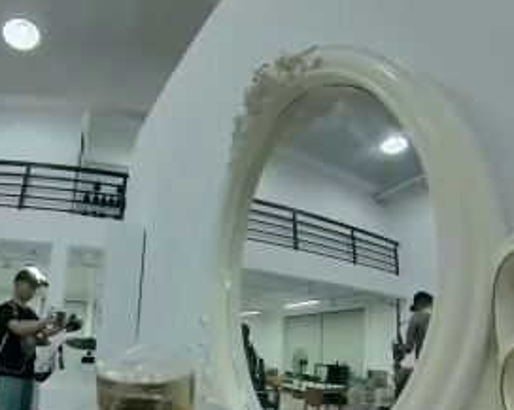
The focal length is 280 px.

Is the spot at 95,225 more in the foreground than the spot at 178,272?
no

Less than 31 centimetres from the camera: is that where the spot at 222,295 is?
no

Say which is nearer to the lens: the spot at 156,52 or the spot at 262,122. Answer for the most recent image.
spot at 262,122

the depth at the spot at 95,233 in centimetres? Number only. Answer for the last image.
337

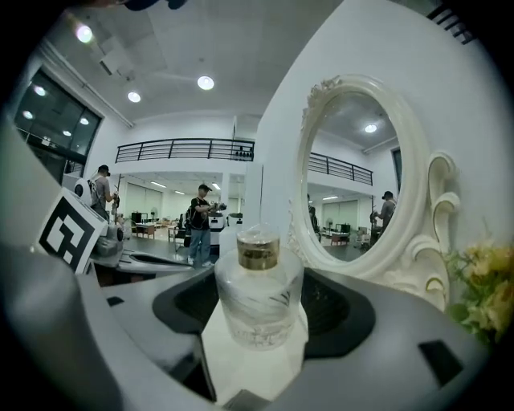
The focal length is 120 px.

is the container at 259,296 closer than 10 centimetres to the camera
yes

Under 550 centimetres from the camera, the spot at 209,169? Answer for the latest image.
yes

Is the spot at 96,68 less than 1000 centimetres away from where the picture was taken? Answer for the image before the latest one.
yes

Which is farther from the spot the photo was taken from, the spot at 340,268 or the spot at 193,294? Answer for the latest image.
spot at 340,268

